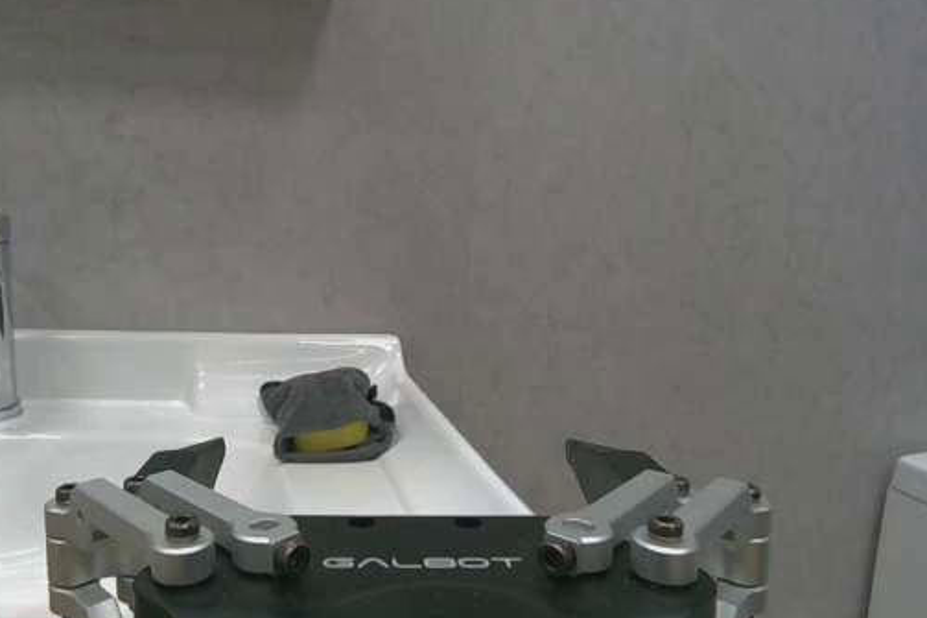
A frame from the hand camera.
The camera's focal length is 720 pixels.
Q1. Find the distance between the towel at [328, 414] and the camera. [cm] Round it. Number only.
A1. 62

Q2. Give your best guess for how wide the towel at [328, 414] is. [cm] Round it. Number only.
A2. 11

